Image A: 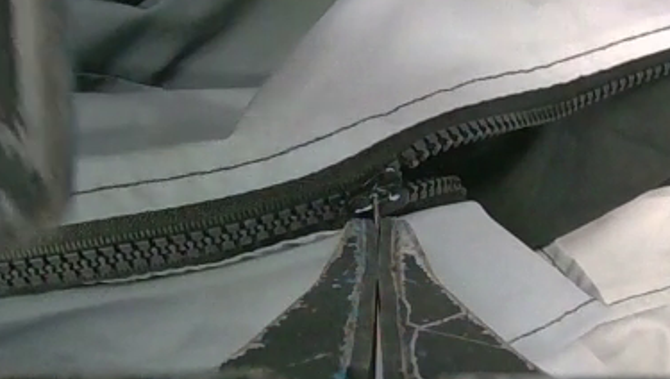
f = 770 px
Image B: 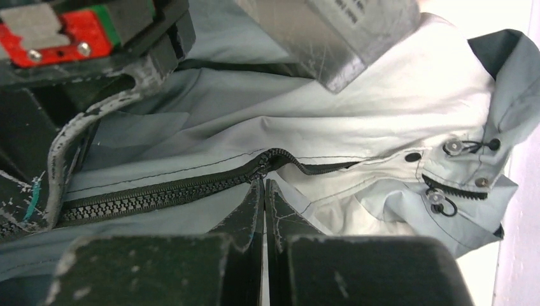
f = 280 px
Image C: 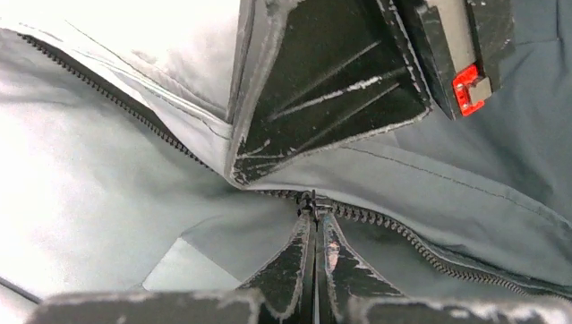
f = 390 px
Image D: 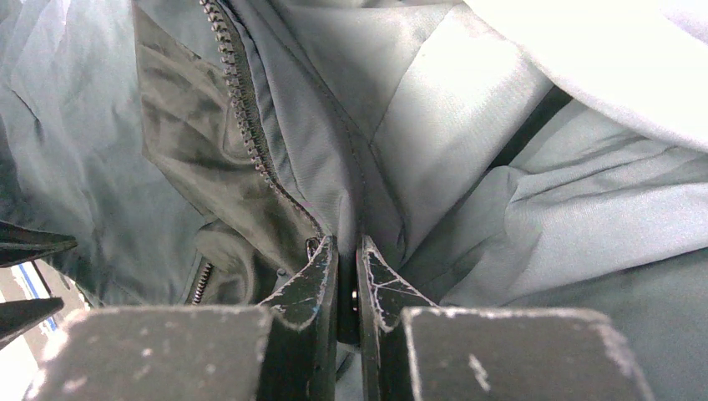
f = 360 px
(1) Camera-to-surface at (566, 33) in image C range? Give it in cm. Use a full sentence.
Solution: Looking through the camera, the surface at (566, 33) in image C is about 24.2 cm away.
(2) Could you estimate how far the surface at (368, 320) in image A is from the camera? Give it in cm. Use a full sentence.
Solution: Relative to the camera, the surface at (368, 320) in image A sits at a depth of 9.7 cm.
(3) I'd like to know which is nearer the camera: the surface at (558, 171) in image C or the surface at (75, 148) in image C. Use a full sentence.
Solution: Comparing how far the surface at (558, 171) in image C and the surface at (75, 148) in image C are from the camera, the nearer is the surface at (75, 148) in image C.
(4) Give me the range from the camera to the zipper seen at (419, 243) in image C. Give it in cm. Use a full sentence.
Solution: Judging by eye, the zipper seen at (419, 243) in image C is 22.0 cm from the camera.
